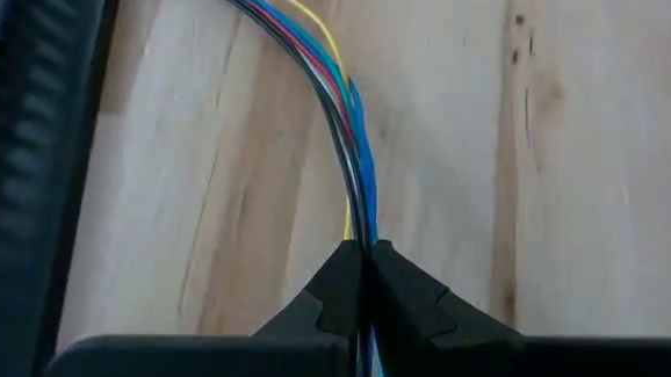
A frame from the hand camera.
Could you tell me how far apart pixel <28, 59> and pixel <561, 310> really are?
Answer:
about 26 centimeters
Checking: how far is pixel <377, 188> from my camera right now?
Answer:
about 16 centimeters
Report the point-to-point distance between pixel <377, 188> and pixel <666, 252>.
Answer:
about 11 centimeters
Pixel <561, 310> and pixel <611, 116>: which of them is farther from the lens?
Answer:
pixel <611, 116>
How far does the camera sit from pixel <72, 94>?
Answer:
about 17 centimeters
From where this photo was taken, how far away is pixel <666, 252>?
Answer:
about 15 centimeters
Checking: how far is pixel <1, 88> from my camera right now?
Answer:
about 17 centimeters
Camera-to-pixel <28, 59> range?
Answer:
about 17 centimeters
